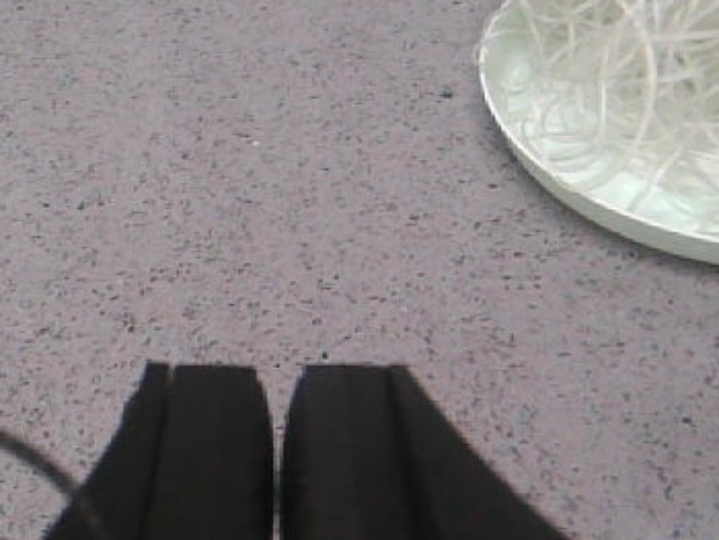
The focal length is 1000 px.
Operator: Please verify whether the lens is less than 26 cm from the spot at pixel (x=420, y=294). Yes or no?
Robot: No.
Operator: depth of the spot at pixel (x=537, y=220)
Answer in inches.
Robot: 13.7
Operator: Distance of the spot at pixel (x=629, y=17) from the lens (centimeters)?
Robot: 34.0
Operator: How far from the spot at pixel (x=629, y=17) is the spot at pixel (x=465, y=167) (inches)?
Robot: 3.0
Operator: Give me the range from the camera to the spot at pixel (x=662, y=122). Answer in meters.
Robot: 0.344
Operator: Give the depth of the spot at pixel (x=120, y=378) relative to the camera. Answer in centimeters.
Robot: 31.2
